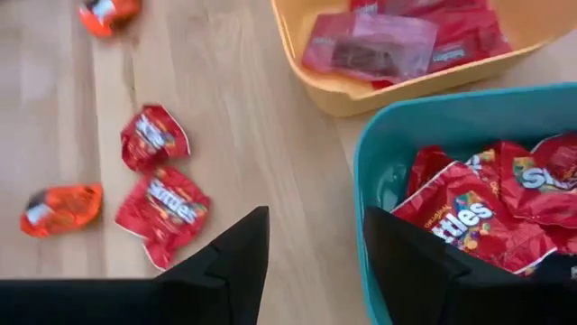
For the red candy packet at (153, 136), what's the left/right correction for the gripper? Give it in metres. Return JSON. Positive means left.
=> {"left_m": 0.136}
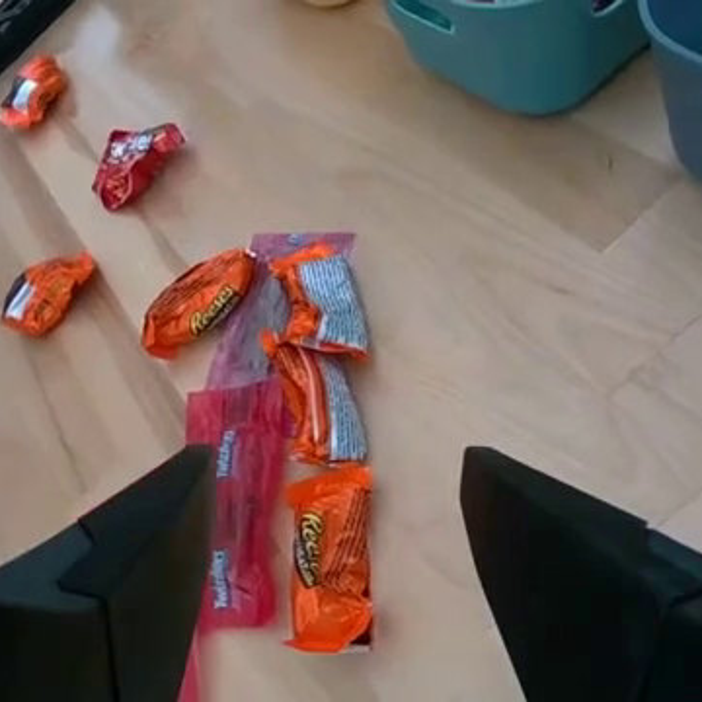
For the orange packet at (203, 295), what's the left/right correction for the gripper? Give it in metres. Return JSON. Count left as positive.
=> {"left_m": 0.052}
